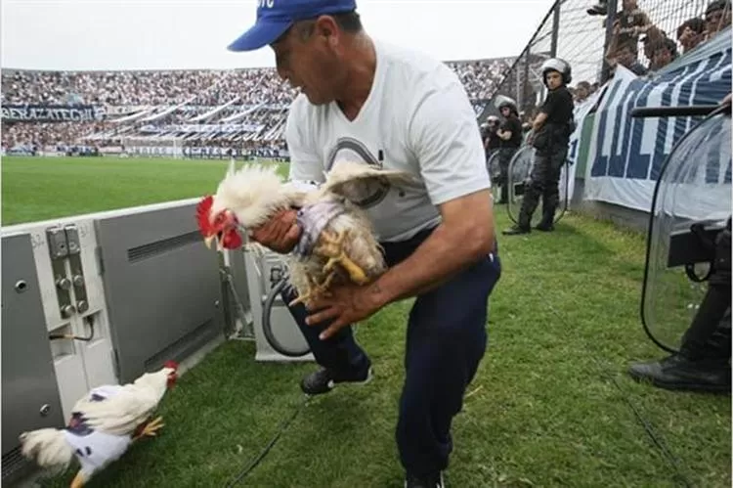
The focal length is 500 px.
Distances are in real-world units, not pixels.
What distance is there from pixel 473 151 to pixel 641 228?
3.88 metres

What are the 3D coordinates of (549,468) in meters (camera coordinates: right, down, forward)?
(0.51, 0.63, 1.41)

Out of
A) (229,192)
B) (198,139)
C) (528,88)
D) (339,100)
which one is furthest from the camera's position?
(198,139)

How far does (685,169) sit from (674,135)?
93.3 inches

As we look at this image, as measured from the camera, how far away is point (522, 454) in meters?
1.48

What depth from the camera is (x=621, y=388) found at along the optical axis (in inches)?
70.8

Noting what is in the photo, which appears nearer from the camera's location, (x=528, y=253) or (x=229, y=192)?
(x=229, y=192)

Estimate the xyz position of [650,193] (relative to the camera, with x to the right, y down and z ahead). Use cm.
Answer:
(224, -40, 397)

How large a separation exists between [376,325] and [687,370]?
1.34 m

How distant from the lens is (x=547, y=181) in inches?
196

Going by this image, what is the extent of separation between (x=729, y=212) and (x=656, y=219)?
10.5 inches

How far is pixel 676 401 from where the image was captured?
5.56 ft

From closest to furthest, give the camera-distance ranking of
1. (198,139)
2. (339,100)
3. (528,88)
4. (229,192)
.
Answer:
(229,192), (339,100), (528,88), (198,139)

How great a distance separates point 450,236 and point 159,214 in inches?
51.2

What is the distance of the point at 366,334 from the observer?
2.46 m

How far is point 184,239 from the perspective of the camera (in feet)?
6.87

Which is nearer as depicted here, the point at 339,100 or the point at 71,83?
the point at 339,100

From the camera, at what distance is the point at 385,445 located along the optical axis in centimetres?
157

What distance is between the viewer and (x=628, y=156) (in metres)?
4.50

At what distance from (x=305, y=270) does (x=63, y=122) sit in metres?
41.6

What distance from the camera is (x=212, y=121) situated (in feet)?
115

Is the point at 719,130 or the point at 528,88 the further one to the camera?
the point at 528,88

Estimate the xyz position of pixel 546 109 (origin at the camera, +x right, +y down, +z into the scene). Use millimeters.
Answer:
(1713, -1281, 4785)
